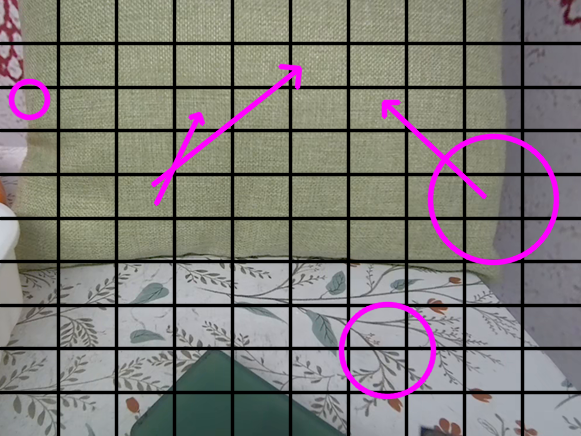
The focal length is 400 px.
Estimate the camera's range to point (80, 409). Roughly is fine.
201 mm
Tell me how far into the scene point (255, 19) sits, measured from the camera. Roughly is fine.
262 mm
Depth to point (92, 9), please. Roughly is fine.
250 mm
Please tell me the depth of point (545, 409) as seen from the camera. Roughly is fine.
260 mm
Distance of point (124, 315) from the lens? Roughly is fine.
260 mm
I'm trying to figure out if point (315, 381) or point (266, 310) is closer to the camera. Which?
point (315, 381)
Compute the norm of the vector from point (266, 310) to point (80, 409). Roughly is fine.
138 mm
